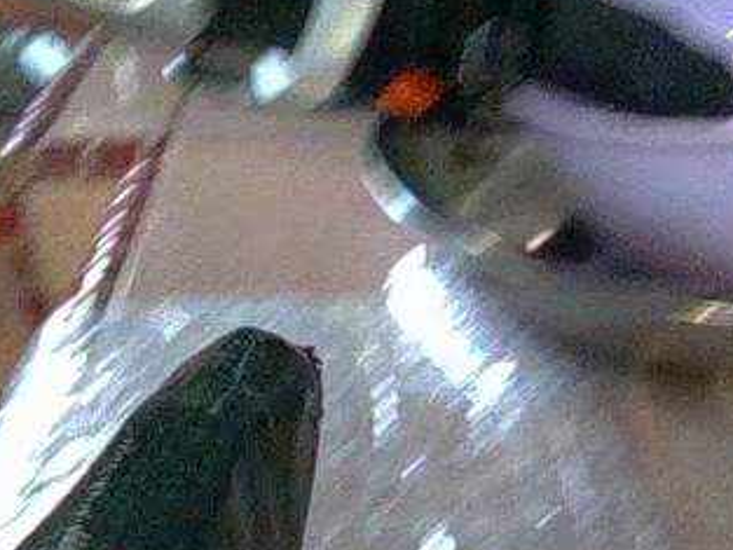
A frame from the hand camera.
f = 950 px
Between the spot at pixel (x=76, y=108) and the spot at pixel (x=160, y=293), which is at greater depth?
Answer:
The spot at pixel (x=76, y=108).
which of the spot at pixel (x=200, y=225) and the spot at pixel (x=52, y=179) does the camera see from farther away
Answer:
The spot at pixel (x=52, y=179).
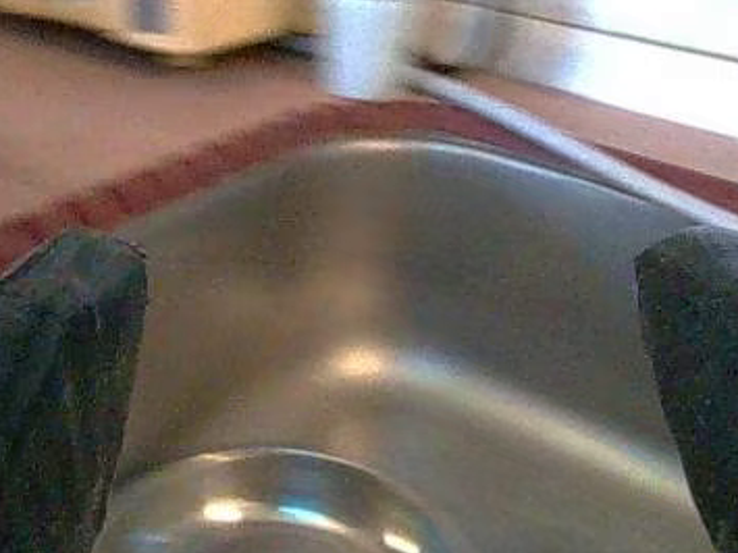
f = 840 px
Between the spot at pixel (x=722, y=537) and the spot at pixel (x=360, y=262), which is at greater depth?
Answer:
The spot at pixel (x=360, y=262).
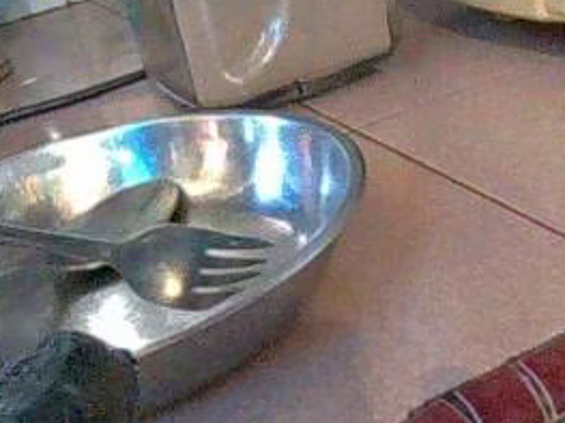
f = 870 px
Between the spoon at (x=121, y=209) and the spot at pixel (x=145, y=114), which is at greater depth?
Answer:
The spot at pixel (x=145, y=114).
